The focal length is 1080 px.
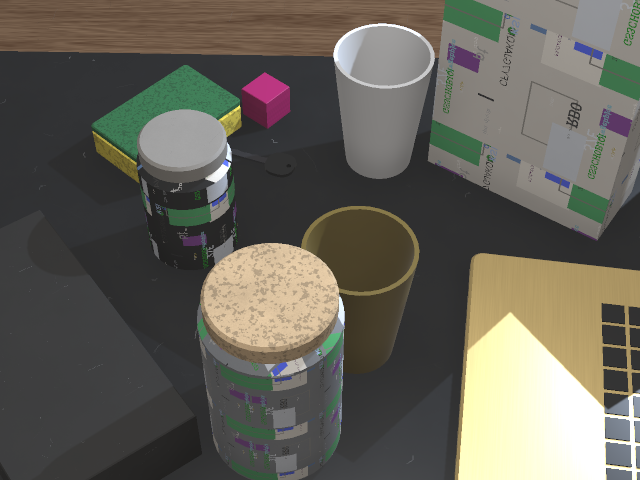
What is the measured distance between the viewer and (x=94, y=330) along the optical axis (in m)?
0.712

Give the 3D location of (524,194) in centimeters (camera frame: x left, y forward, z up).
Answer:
(-15.9, 84.2, 3.5)

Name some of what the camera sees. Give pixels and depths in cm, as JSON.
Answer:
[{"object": "jar", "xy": [187, 189], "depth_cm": 73.8}]

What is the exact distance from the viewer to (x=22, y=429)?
663 mm

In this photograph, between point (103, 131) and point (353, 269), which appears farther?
point (103, 131)

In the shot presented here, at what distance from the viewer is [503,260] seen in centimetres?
80.0

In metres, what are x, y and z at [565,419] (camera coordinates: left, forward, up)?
(-0.161, 0.710, -0.118)

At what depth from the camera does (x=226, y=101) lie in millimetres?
886

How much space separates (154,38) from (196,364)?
1644 mm

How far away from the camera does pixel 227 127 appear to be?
0.893 m

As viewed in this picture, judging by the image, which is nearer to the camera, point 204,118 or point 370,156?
point 204,118

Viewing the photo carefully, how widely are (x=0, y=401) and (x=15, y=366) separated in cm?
2.7

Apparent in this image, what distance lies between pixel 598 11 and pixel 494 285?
0.680ft

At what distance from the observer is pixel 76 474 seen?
64.3 centimetres

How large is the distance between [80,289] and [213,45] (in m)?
1.606

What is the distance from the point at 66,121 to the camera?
0.915 metres

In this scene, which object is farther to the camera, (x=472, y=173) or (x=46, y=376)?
(x=472, y=173)

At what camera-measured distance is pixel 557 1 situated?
0.708m
